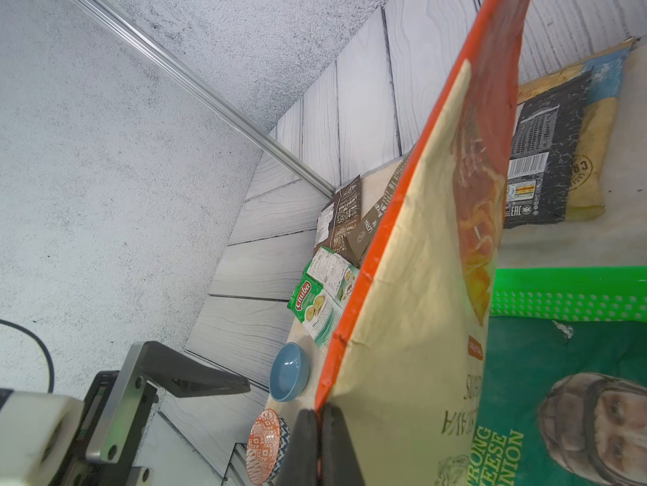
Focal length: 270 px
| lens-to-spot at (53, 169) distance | 20.3 in |
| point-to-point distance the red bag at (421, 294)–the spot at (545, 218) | 12.0 in |
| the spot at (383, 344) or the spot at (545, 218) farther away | the spot at (545, 218) |
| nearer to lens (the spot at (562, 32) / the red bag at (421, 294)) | the red bag at (421, 294) |
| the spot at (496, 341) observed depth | 11.2 in |
